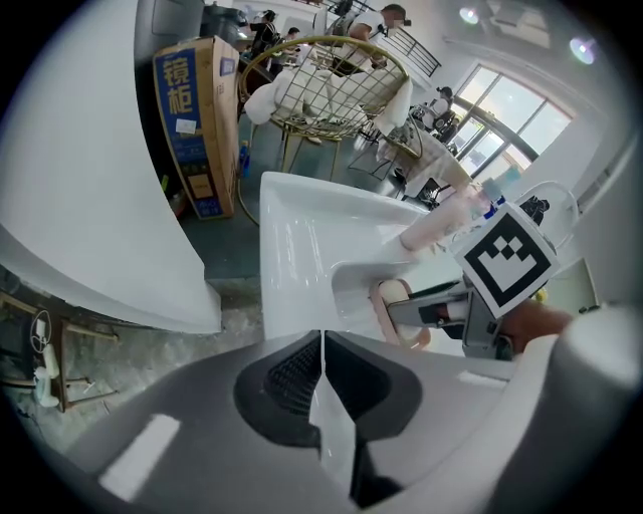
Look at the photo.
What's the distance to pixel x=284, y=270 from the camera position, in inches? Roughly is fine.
Estimated at 5 in.

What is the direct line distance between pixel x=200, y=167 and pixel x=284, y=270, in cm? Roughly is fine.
Close to 57 cm.

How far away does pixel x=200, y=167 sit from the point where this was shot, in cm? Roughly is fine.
It's about 39 cm away.

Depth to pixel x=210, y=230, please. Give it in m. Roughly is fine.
Pixel x=210, y=230 sits about 0.60 m away.

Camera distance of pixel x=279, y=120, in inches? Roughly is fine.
Maybe 14 in.

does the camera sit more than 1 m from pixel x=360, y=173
yep

